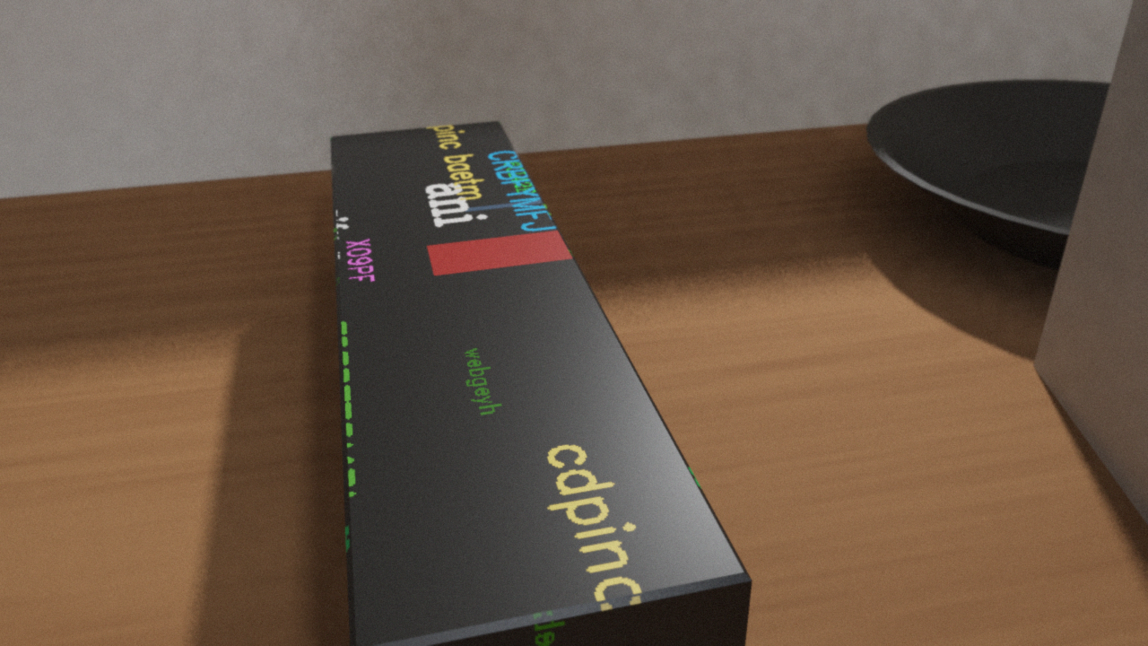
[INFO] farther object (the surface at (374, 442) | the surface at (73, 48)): The surface at (73, 48)
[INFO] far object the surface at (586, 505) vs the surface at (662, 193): The surface at (662, 193)
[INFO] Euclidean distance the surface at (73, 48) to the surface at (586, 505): 0.331 m
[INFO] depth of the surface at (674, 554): 0.114 m
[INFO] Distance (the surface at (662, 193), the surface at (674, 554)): 0.214 m
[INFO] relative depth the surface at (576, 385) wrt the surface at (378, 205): -0.064 m
